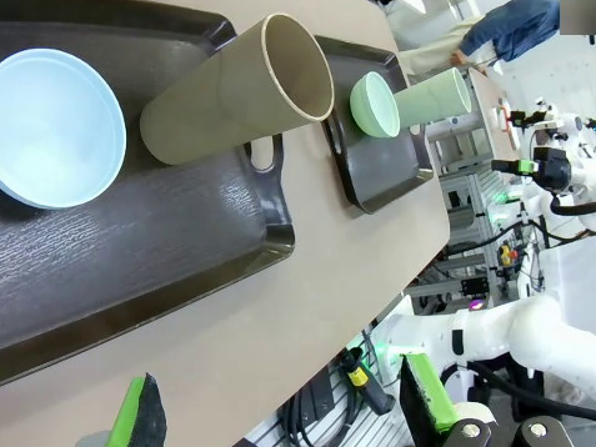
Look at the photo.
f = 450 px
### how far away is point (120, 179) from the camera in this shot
37.8 cm from the camera.

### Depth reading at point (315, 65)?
About 36.4 cm.

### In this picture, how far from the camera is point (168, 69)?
Maybe 45.1 cm.

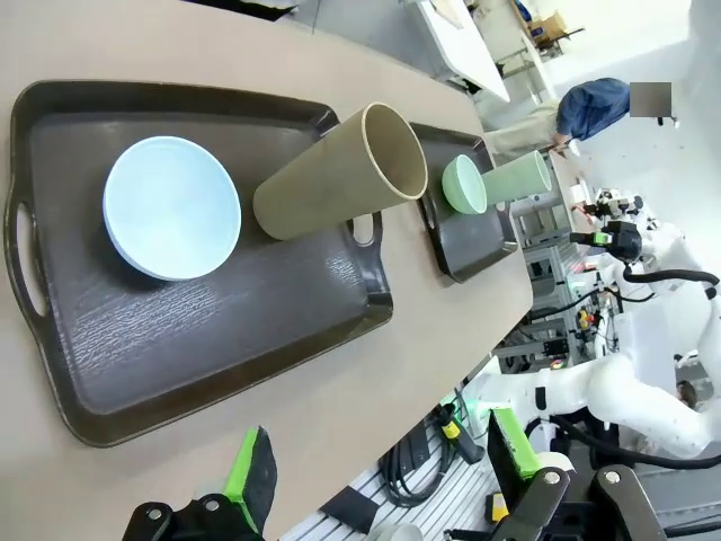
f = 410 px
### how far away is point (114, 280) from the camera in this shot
28.4 cm from the camera.

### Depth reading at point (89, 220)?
About 27.4 cm.

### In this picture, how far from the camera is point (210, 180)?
Maybe 34.0 cm.

